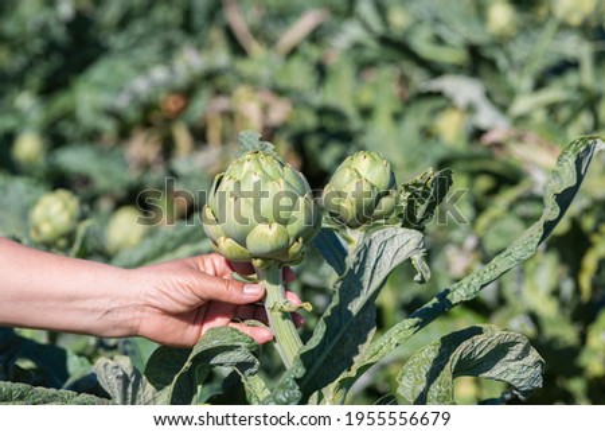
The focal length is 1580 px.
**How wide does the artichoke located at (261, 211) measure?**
I'd put it at 0.3 feet.

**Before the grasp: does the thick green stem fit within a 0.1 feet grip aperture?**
yes

